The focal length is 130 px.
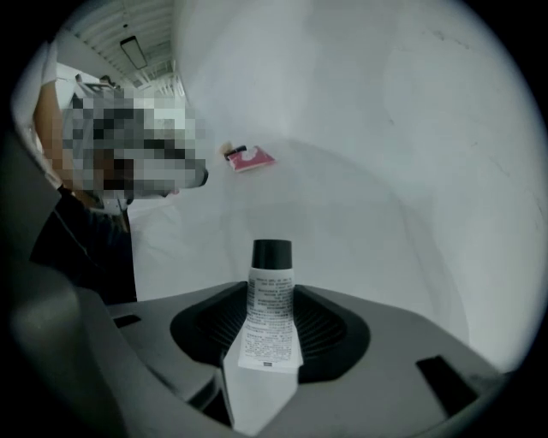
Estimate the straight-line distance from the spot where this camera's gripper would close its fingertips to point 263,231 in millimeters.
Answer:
95

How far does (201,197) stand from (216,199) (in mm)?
44

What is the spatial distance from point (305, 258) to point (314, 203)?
0.102 metres

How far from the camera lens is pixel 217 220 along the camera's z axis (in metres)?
0.218

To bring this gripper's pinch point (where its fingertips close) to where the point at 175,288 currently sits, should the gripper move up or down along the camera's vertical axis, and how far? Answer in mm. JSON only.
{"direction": "down", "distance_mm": 50}

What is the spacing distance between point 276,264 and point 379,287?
14.6 centimetres

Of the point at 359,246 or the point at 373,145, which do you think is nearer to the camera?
the point at 359,246

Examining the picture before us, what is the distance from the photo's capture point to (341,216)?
195mm

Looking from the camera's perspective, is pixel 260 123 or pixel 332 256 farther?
pixel 260 123

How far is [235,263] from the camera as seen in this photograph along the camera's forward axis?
0.168m

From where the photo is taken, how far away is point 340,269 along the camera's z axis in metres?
0.147

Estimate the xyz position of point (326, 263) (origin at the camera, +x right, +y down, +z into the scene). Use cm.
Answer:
(6.9, 6.0, 15.5)

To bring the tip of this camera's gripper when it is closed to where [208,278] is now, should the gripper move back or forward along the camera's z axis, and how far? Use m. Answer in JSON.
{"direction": "forward", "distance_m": 0.049}

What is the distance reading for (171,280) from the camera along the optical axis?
0.154m

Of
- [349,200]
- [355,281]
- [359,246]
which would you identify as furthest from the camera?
[349,200]

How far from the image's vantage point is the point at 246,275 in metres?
0.156

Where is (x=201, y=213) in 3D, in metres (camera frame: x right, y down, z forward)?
(-0.140, -0.008, 0.233)

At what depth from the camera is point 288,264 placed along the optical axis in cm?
9.6

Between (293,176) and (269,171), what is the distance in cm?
6.1

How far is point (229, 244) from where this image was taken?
0.187 meters

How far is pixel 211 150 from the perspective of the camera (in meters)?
0.468

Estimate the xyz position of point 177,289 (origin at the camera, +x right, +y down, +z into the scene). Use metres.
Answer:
(-0.137, 0.104, 0.146)

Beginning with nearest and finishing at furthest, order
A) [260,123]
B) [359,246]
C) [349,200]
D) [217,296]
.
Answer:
[217,296] → [359,246] → [349,200] → [260,123]

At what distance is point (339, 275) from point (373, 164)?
0.255 meters

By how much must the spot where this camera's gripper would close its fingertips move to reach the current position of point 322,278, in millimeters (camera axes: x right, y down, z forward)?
(67, 22, 38)

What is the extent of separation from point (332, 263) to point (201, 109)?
107.0 cm

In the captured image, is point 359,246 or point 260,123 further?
point 260,123
